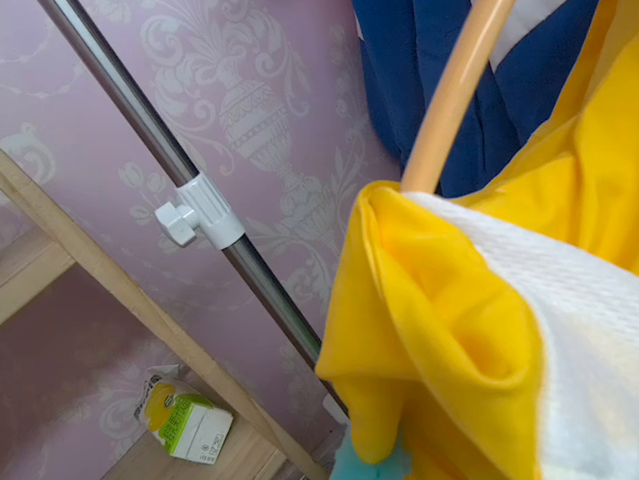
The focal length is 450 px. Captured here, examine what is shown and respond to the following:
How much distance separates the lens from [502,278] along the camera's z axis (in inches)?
3.45

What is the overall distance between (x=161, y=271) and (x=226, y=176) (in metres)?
0.13

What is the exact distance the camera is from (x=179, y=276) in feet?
1.84

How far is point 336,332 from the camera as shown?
0.10 meters

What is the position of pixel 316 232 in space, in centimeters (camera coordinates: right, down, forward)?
(0.1, -0.8, 63.2)

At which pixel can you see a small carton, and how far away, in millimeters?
(183, 418), 399 millimeters

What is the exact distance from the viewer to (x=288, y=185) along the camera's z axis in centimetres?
60.5

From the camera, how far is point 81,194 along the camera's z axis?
51.2 cm

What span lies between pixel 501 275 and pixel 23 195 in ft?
0.91

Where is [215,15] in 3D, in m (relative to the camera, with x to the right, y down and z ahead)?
(-0.106, -0.226, 0.544)

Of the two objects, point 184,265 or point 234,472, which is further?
point 184,265

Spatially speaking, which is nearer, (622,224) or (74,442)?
(622,224)

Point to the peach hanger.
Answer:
(481,25)

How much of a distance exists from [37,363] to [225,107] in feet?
1.06

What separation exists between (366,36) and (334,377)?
1.436 feet

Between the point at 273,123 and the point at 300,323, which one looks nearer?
the point at 300,323

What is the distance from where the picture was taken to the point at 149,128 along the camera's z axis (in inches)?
13.05

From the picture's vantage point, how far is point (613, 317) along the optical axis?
8.6 cm

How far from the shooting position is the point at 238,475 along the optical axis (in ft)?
1.25
